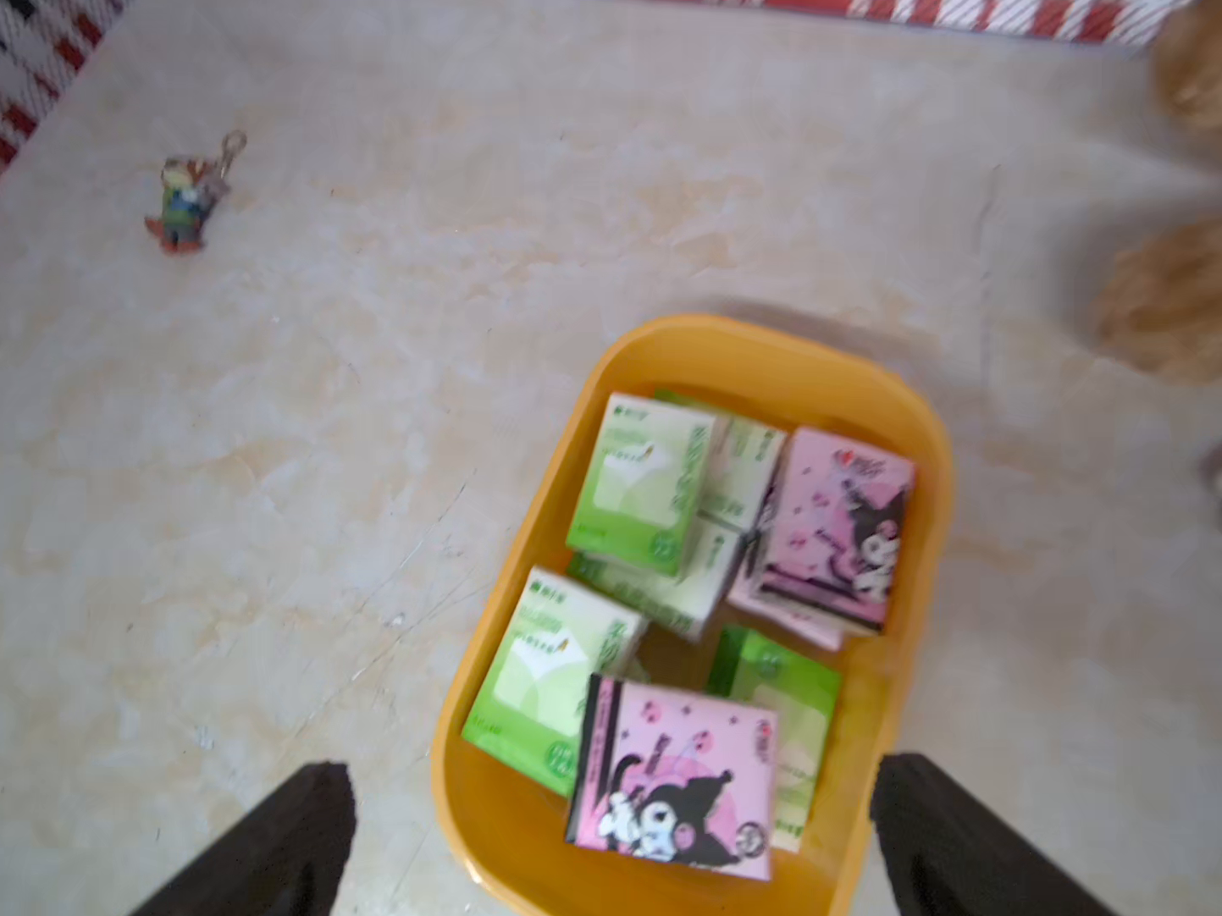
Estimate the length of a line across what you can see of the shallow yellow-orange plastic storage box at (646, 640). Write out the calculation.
Physical size ≈ 17.1 cm
Edges: (492, 595), (899, 716)
Apparent size = sqrt((899 - 492)^2 + (716 - 595)^2) = 425 px
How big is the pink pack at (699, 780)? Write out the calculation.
Physical size ≈ 7.3 cm
Edges: (579, 759), (772, 794)
Apparent size = sqrt((772 - 579)^2 + (794 - 759)^2) = 196 px
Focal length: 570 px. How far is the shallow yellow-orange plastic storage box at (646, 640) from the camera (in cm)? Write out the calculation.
Depth = focal length * physical size / apparent size = 570 * 17.1 / 425 = 22.9 cm
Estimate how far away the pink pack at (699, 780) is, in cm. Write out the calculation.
Depth = focal length * physical size / apparent size = 570 * 7.3 / 196 = 21.2 cm
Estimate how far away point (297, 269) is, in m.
0.422
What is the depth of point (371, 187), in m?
0.439
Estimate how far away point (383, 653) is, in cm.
32.3
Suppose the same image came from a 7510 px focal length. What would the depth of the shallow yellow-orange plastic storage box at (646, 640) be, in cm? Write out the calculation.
Depth = focal length * physical size / apparent size = 7510 * 17.1 / 425 = 302.2 cm
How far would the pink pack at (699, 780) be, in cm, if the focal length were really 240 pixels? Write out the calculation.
Depth = focal length * physical size / apparent size = 240 * 7.3 / 196 = 8.9 cm
